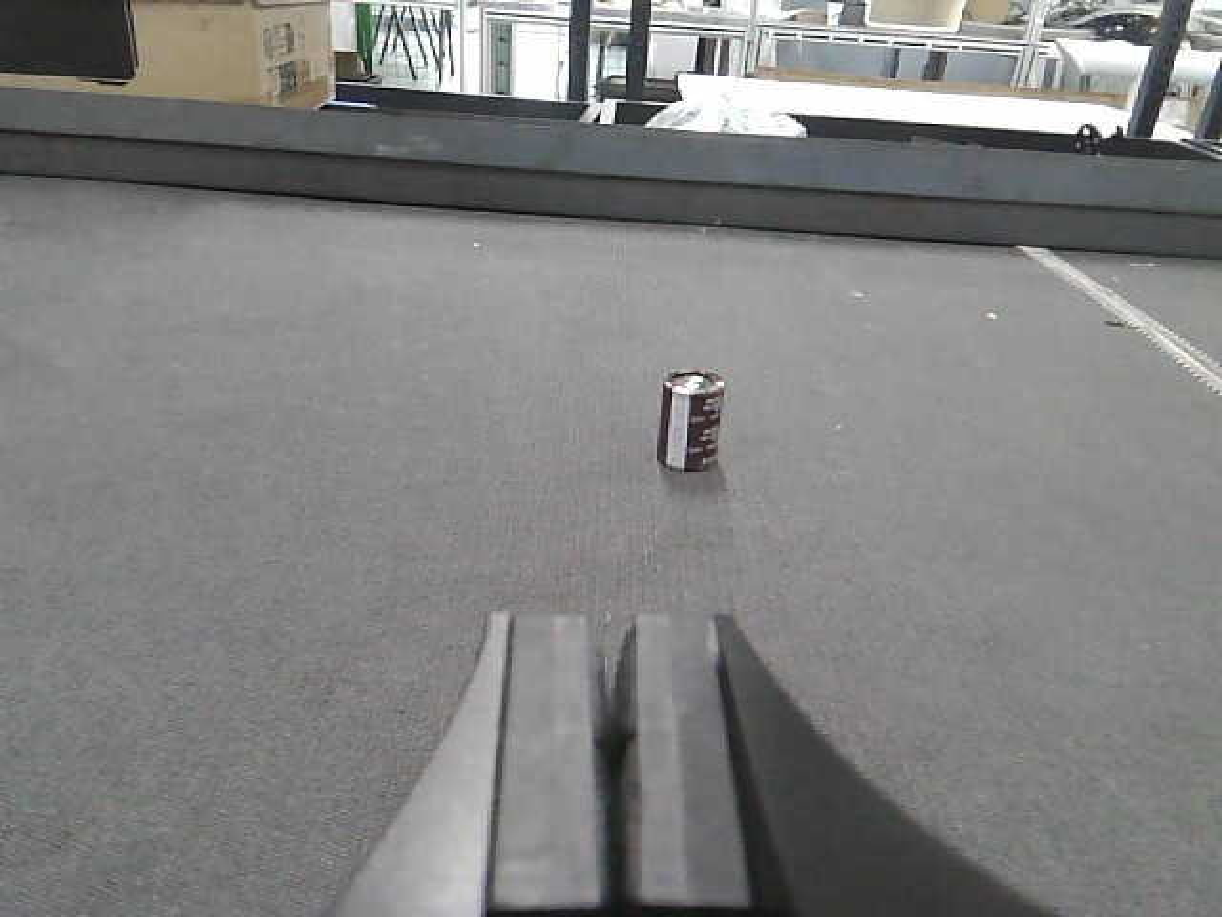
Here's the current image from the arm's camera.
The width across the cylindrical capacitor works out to 0.029 metres.
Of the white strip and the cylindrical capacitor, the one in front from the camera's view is the cylindrical capacitor.
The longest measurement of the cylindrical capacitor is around 0.050 metres.
